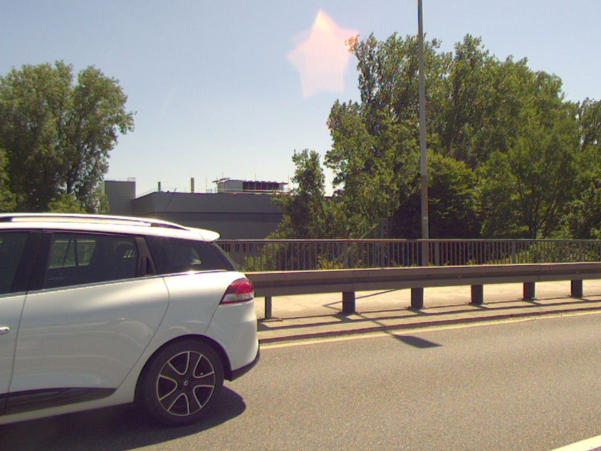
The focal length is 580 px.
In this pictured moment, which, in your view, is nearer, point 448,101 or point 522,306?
point 522,306

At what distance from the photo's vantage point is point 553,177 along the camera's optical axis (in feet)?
147

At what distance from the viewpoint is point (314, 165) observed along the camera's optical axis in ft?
148

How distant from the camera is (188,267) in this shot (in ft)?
13.9

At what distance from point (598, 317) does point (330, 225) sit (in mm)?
34492

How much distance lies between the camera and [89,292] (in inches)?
151

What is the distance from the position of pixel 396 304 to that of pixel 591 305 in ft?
12.2

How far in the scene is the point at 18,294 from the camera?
3737 mm

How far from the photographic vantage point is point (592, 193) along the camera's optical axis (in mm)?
37830

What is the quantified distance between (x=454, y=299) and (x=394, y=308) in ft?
5.27

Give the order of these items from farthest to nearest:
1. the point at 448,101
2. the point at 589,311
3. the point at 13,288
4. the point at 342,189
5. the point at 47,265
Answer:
the point at 448,101
the point at 342,189
the point at 589,311
the point at 47,265
the point at 13,288

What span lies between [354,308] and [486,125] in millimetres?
58114

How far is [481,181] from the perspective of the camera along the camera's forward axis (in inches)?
1742

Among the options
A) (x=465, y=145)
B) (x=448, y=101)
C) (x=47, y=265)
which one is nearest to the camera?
(x=47, y=265)

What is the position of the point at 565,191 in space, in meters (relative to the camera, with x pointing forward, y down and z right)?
(42.58, -2.46, 19.71)

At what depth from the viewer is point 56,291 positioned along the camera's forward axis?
3707 millimetres

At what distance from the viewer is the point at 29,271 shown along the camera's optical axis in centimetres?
400

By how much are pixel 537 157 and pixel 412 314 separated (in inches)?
1532

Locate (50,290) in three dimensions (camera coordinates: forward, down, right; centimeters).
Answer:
(377, 41, -163)

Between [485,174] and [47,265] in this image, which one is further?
[485,174]

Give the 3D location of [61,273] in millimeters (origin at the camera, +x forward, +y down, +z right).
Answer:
(3971, 319, -1647)

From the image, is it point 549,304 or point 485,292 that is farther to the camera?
point 485,292

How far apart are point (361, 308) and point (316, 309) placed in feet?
2.29
